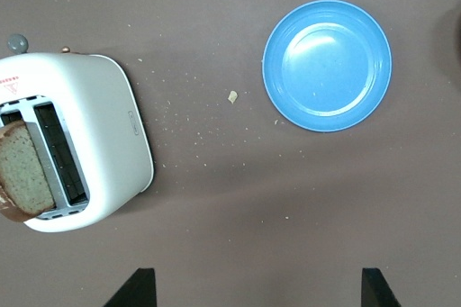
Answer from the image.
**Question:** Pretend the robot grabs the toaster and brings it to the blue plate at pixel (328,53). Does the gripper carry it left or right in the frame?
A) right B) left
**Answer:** A) right

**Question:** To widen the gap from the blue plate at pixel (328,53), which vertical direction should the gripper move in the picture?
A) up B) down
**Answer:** B) down

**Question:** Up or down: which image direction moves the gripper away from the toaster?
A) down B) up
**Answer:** A) down

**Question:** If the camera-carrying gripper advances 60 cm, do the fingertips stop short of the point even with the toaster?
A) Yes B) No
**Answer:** B) No

